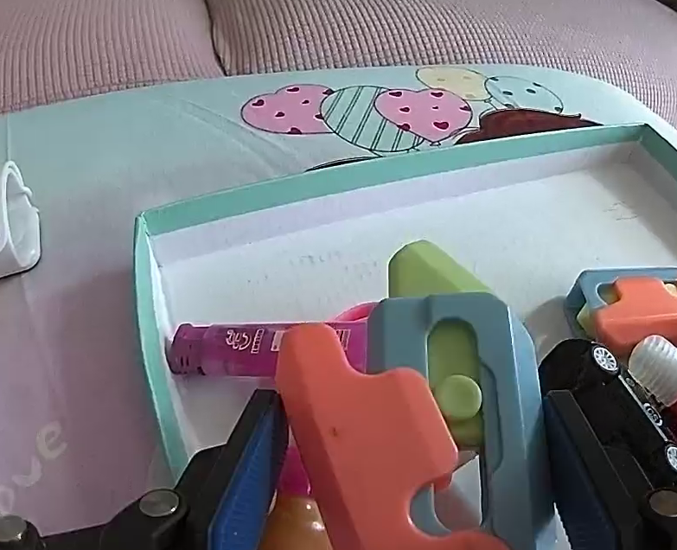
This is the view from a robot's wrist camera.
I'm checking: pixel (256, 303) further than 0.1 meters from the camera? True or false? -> True
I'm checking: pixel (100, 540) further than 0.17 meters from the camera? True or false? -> False
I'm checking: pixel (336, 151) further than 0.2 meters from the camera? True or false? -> True
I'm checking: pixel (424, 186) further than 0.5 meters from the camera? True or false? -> False
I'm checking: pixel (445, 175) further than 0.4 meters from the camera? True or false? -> False
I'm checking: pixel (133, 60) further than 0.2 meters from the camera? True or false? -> True
